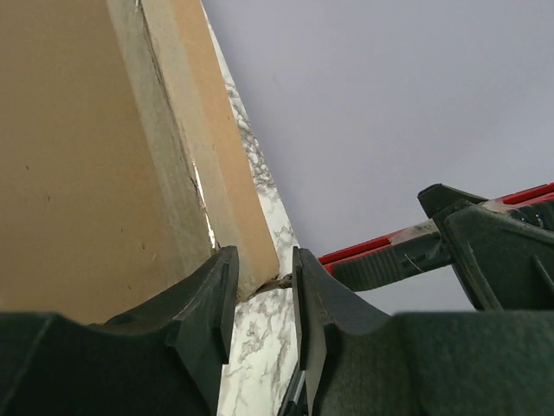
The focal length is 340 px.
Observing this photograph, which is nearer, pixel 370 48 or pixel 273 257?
pixel 273 257

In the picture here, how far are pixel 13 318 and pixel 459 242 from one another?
147mm

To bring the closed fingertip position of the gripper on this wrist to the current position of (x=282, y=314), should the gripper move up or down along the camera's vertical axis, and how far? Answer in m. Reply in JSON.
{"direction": "down", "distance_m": 0.156}

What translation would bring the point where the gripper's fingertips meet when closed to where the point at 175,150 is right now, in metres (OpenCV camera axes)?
(-0.040, -0.047, 0.004)

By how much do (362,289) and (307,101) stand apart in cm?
56.4

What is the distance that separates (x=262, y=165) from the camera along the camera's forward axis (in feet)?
2.234

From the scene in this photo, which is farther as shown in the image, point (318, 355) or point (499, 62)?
point (499, 62)

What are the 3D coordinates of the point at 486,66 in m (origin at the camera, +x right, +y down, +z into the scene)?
(0.345, -0.243, 0.559)

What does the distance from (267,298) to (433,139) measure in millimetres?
412

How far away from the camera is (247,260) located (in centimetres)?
16.9

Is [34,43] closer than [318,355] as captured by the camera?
No

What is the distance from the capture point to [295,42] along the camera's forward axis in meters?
0.632

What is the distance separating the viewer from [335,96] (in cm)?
64.3

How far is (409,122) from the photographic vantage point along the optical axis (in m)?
0.621

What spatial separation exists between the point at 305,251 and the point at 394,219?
1.944 ft

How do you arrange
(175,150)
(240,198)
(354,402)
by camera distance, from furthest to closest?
(240,198) > (175,150) > (354,402)

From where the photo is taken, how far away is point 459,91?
0.582m

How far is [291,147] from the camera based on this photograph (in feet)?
2.289

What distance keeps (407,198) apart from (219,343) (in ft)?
2.034

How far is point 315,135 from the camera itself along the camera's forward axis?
26.64 inches

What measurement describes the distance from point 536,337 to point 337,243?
2.346ft

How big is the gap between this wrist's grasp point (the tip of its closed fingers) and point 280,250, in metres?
0.498

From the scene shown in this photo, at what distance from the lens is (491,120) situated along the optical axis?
1.905ft

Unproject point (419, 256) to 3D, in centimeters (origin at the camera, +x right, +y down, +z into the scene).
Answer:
(6.2, 2.0, 15.1)

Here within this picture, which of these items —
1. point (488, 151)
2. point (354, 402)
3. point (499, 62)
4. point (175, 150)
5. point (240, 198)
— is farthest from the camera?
point (488, 151)

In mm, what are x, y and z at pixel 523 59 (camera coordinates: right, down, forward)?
(392, -246, 541)

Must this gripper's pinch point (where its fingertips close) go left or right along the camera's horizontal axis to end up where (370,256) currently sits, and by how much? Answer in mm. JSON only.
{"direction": "right", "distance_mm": 48}
